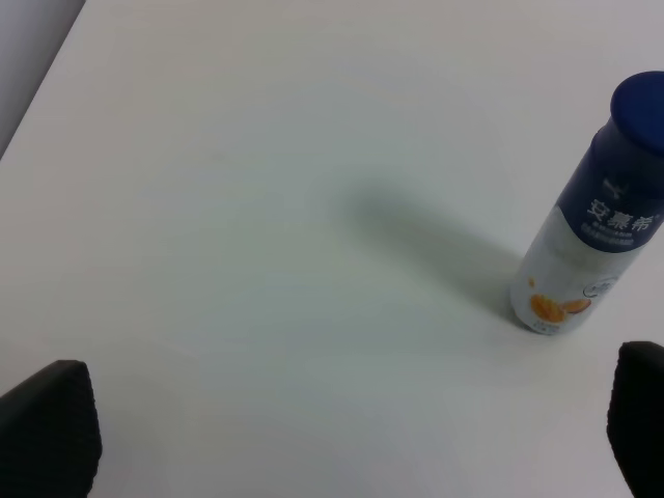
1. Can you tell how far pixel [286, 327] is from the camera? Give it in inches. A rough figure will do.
15 in.
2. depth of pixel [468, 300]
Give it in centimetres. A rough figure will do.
40 cm.
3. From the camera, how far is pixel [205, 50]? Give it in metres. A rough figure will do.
0.51 m.
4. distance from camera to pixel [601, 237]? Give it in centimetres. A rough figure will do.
30 cm.
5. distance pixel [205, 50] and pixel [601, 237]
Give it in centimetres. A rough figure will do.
35 cm.
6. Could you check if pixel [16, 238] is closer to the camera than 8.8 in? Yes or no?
No.
